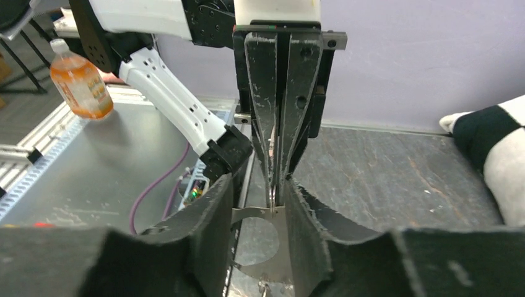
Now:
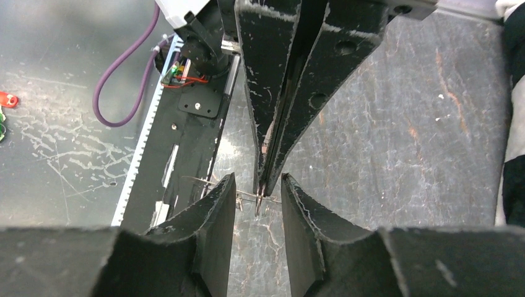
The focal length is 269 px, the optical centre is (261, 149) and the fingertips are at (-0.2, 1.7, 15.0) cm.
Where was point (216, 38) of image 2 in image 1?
[231, 156]
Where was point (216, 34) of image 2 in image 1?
[231, 153]
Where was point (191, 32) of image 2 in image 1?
[212, 154]
